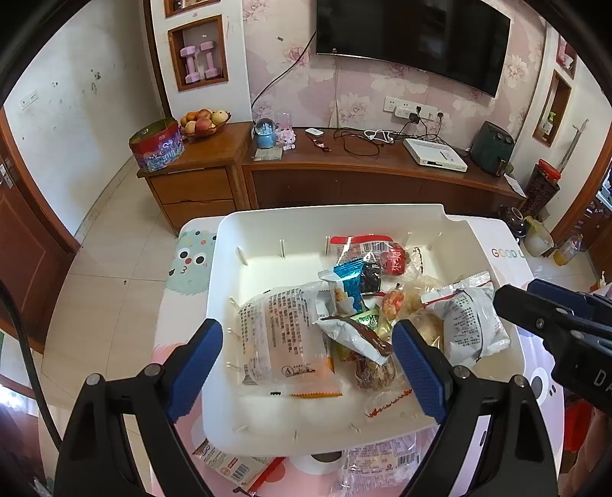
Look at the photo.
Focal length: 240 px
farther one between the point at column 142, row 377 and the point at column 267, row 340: the point at column 267, row 340
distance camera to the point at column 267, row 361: 8 inches
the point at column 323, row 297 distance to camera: 10 inches
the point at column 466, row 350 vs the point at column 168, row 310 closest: the point at column 466, row 350
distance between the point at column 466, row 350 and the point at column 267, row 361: 8 inches
